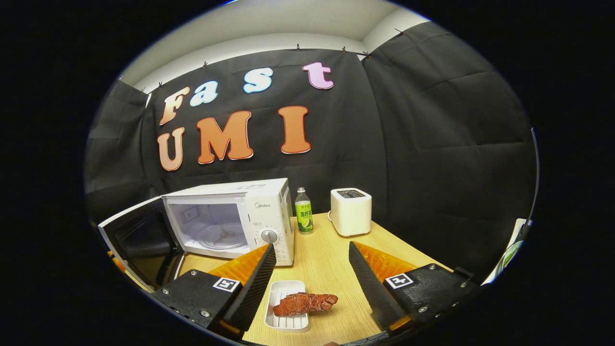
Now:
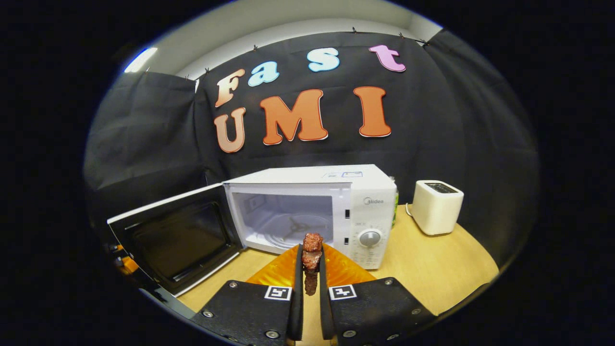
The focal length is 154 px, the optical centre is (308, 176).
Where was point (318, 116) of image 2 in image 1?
[245, 136]
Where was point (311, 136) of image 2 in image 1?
[238, 155]
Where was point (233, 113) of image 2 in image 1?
[174, 132]
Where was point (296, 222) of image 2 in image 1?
[225, 231]
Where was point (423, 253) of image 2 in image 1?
[339, 251]
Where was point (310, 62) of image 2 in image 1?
[245, 83]
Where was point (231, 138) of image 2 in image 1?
[171, 157]
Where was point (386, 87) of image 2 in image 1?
[309, 105]
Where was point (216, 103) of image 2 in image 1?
[160, 121]
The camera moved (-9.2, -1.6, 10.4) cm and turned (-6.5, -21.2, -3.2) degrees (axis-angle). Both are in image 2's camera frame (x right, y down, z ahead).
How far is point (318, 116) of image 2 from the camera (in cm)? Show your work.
Same point in image 1: (245, 136)
Lens distortion: too large to triangulate
Estimated depth ≈ 76.8 cm
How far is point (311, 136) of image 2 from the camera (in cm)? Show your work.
Same point in image 1: (238, 155)
Lens distortion: too large to triangulate
Estimated depth ≈ 80.4 cm
